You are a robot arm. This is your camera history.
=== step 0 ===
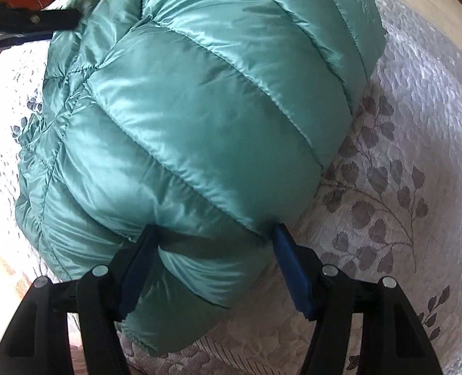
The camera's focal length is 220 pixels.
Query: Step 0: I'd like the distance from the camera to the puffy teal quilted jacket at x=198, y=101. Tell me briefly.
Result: Somewhere near 4.2 inches.
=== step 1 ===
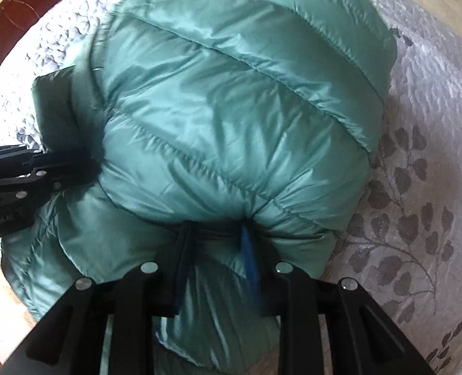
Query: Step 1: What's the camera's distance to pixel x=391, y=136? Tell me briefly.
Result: Close to 7.1 inches.
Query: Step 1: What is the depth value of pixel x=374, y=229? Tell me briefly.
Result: About 6.8 inches.
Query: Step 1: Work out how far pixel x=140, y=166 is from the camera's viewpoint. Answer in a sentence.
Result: It's about 4.4 inches away.
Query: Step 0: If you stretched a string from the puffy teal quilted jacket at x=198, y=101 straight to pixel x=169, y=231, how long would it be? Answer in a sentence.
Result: It comes to 2.9 inches.
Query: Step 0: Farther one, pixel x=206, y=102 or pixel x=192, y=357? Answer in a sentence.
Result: Pixel x=192, y=357 is deeper.
